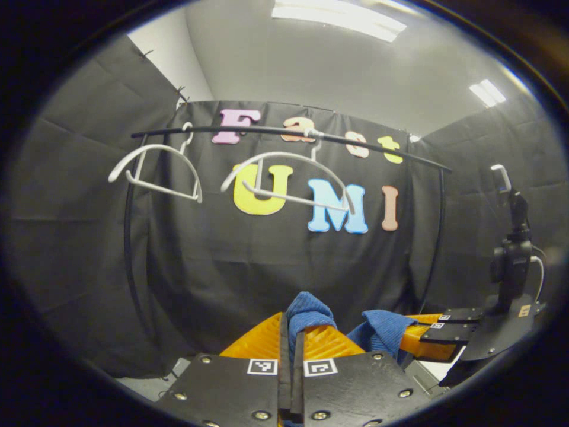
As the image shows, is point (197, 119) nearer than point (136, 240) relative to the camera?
No

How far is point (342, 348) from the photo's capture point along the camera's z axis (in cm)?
7.7

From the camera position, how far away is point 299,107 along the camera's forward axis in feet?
3.763

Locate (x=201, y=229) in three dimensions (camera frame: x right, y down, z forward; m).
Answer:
(-0.427, 0.090, 0.902)

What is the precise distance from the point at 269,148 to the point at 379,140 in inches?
32.49

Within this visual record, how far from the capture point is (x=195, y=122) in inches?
40.26

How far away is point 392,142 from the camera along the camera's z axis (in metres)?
1.185

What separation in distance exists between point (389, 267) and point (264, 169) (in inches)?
38.85

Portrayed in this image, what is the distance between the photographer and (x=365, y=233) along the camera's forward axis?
1.003m

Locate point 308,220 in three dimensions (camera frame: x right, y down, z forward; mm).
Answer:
(126, 41, 990)

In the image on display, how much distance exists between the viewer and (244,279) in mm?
893

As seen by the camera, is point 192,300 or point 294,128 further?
point 294,128

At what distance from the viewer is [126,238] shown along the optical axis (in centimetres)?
35.7

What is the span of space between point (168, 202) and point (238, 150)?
20.36 inches

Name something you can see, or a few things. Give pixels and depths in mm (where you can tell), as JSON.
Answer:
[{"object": "black rail", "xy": [293, 133], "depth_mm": 393}, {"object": "blue cloth", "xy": [310, 314]}]

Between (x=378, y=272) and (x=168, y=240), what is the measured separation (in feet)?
3.916

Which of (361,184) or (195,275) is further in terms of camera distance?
(361,184)

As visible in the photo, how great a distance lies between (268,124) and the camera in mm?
1096
